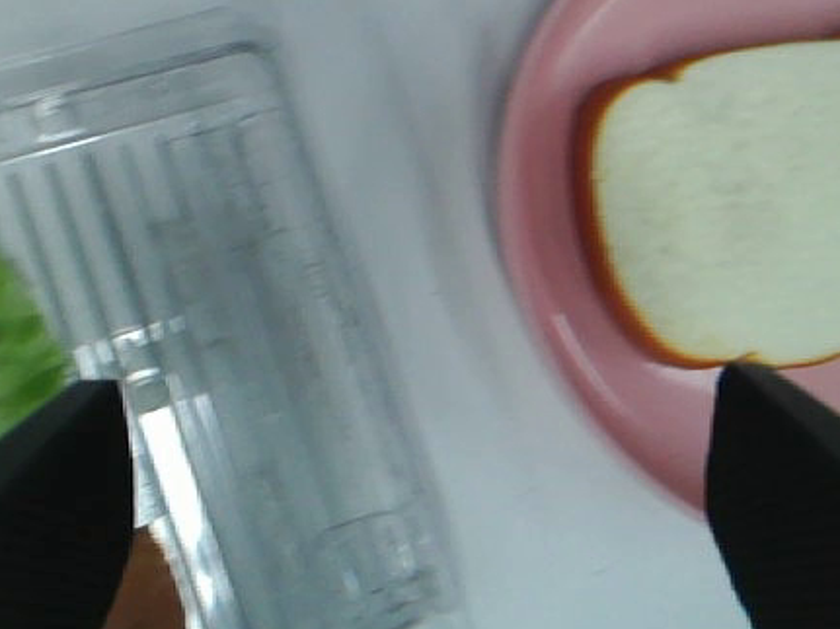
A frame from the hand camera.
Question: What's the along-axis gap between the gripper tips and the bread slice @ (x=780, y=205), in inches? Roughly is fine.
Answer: 7 in

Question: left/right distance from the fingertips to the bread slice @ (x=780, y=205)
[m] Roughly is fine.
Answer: right by 0.12 m

